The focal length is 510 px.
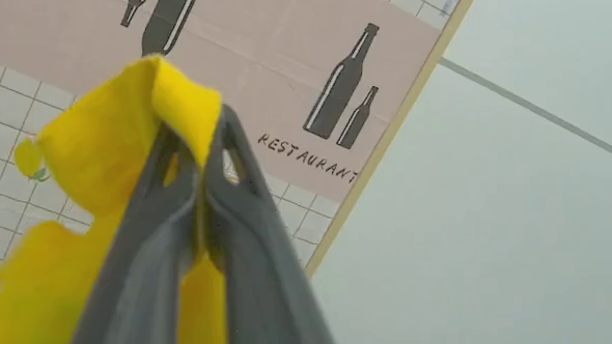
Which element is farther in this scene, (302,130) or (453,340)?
(453,340)

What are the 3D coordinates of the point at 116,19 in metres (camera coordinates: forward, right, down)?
(0.612, -0.242, -0.198)

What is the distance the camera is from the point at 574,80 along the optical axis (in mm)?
1139

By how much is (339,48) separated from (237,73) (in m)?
0.15

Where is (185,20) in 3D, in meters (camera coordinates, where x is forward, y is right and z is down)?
(0.645, -0.156, -0.202)

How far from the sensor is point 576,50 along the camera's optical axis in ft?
3.65

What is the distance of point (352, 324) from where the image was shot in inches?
48.06

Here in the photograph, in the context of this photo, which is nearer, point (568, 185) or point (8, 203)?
point (8, 203)

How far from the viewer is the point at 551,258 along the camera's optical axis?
4.355 ft

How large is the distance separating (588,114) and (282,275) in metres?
1.27

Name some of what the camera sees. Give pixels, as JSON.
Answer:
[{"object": "T-shirt", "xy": [131, 109]}]

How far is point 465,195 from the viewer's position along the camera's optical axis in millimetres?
1169

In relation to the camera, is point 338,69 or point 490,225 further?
point 490,225

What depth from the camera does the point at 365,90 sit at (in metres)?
0.79

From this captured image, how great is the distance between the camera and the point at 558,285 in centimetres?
137.2

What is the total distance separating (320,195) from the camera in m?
0.83

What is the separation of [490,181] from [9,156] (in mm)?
942

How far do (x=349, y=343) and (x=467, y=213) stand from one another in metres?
0.38
